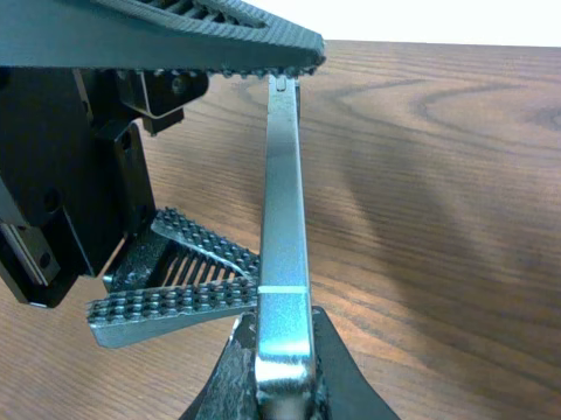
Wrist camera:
Along the camera's viewing axis, the point at (130, 372) is 0.292 m out.
The difference in camera distance, the point at (494, 29) minus the point at (540, 235), is 0.103 m.
The range from the camera to the point at (41, 56) is 0.071 m.
The point at (510, 146) is more remote from the camera than the point at (347, 368) by 0.267 m.
